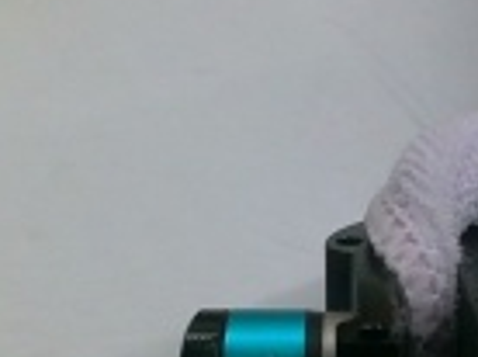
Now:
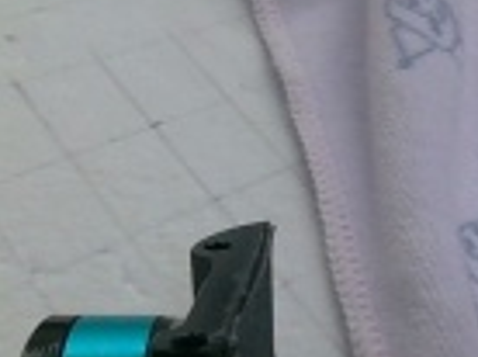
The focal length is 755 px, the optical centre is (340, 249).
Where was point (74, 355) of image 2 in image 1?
on the gripper
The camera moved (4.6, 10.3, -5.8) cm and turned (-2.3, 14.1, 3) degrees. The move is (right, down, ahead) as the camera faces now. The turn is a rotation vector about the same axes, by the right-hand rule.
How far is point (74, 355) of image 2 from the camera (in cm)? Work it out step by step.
In image 1: it moves with the camera, so can't triangulate
Estimated depth: about 7.7 cm
